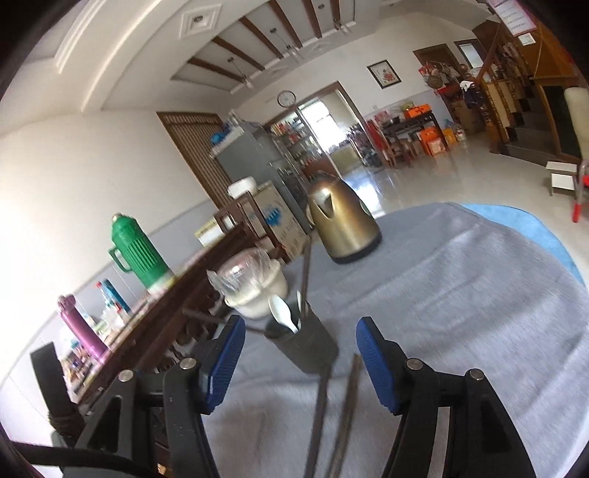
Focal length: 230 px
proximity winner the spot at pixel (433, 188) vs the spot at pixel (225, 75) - The spot at pixel (433, 188)
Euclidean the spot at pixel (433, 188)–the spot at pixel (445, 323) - 2.41m
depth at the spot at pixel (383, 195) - 2.75m
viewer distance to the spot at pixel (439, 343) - 0.24m
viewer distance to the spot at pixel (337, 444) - 0.20m
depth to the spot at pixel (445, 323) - 0.26m
